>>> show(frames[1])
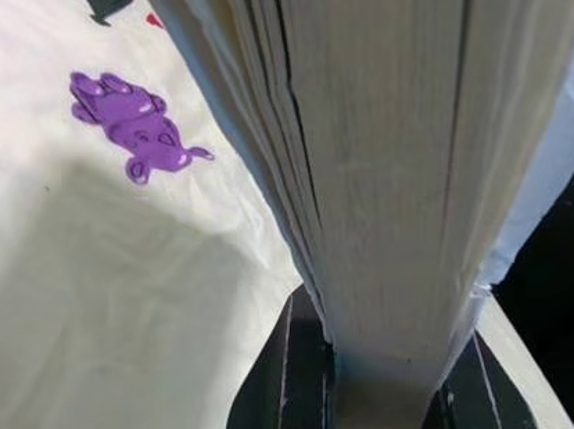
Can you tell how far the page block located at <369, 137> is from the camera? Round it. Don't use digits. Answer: six centimetres
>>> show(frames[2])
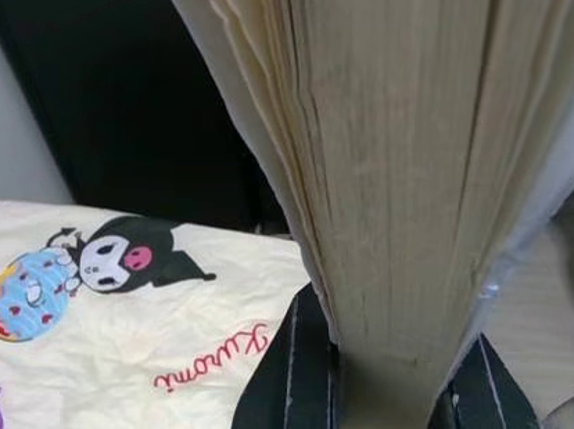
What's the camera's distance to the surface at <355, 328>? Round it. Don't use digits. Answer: seven centimetres
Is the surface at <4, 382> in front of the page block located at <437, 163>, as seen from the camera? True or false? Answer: false
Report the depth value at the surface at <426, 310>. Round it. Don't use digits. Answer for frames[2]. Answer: seven centimetres
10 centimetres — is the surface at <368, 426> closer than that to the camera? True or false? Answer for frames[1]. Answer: true
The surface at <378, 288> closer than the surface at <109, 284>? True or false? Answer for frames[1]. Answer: true
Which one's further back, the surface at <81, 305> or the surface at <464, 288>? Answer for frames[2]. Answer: the surface at <81, 305>
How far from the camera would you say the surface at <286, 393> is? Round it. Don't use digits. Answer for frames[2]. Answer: seven centimetres
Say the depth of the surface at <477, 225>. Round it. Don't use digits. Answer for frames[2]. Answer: six centimetres
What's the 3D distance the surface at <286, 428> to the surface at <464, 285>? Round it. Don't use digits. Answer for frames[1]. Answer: three centimetres
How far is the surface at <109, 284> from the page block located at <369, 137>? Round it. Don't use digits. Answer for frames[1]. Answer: twenty-seven centimetres
